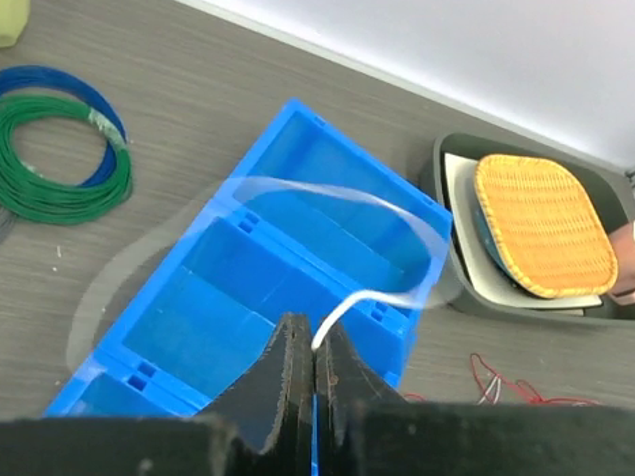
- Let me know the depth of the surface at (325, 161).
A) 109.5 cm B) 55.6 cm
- B
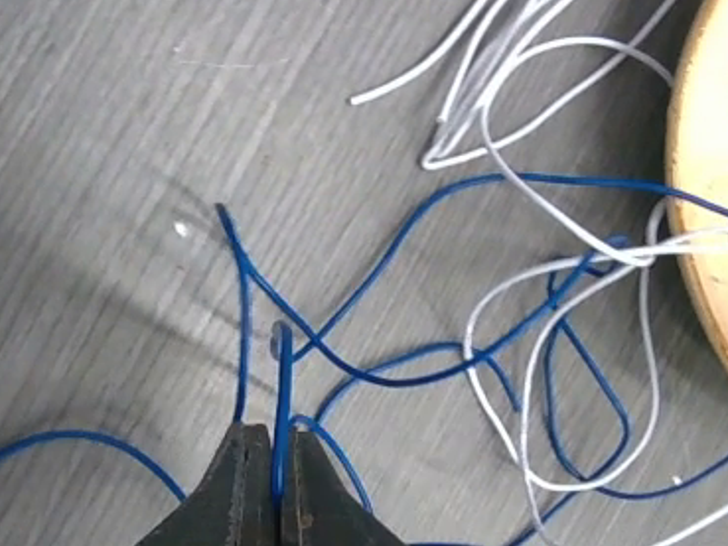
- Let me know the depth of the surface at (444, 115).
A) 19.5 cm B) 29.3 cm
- A
